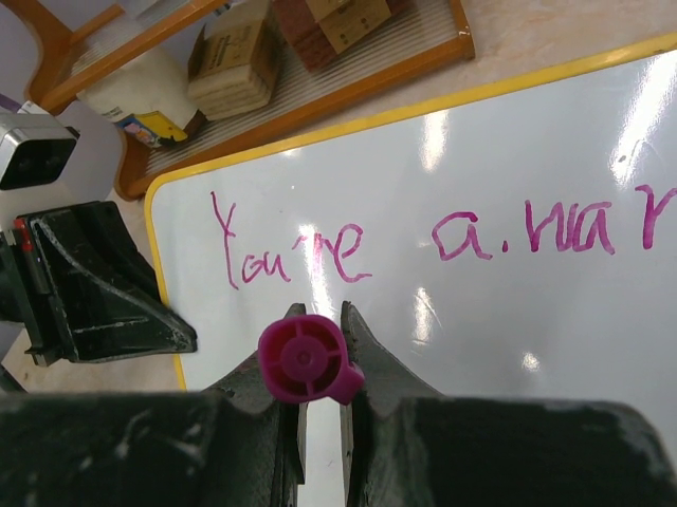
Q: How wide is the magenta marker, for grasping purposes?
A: 0.7 inches
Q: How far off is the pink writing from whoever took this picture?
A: 8.9 inches
